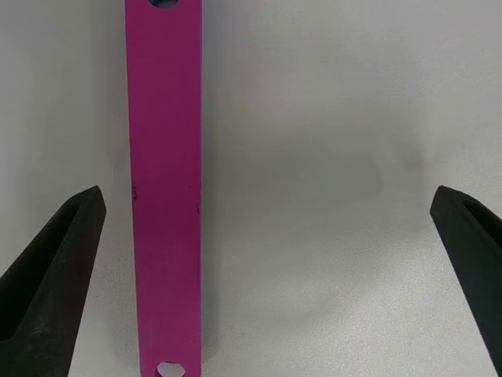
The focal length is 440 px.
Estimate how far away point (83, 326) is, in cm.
14.9
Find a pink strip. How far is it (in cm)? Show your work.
Location: (163, 29)
Edges: (132, 188), (200, 186)
Size in the image = sqrt((200 - 132)**2 + (188 - 186)**2) = 68 px
Physical size ~ 1.8 cm
Distance = focal length * physical size / size in the image = 440 * 1.8 / 68 = 11.6 cm
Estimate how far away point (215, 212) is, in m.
0.14
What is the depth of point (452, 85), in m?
0.13
